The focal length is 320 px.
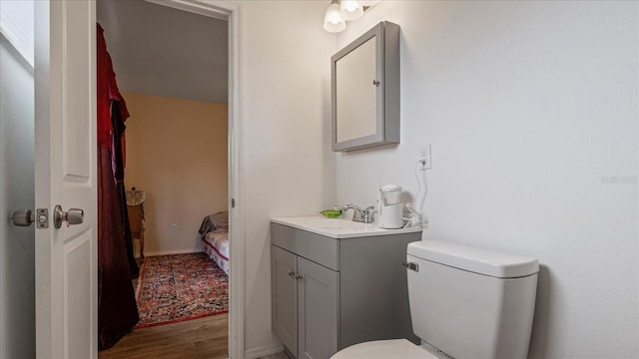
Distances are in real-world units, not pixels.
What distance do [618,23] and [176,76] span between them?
394 centimetres

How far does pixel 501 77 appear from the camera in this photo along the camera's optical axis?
3.84 ft

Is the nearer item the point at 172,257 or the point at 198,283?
the point at 198,283

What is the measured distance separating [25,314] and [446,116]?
164cm

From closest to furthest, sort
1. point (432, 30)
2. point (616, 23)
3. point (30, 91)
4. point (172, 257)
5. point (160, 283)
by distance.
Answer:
point (616, 23)
point (30, 91)
point (432, 30)
point (160, 283)
point (172, 257)

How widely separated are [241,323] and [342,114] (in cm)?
137

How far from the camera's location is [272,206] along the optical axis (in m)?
1.97

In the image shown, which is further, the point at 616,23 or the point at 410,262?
the point at 410,262

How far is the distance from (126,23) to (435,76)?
2489 mm

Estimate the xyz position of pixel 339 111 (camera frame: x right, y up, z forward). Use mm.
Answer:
(126, 422, 1986)

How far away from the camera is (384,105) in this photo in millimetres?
1628

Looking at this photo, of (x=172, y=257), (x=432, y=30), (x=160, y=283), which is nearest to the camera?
(x=432, y=30)

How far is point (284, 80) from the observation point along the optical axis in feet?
6.57

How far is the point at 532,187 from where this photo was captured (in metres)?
1.07

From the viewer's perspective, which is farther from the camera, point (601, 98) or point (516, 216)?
point (516, 216)

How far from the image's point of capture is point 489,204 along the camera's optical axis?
1.20m

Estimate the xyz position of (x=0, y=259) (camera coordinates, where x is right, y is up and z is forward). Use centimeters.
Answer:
(-81, -20, 82)

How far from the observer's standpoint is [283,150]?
200 centimetres

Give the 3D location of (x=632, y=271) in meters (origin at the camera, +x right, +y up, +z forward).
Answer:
(0.82, -0.24, 0.85)

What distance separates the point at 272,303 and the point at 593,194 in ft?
5.38

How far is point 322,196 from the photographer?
6.97 feet

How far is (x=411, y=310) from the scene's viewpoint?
48.4 inches

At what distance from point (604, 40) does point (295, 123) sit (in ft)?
4.88
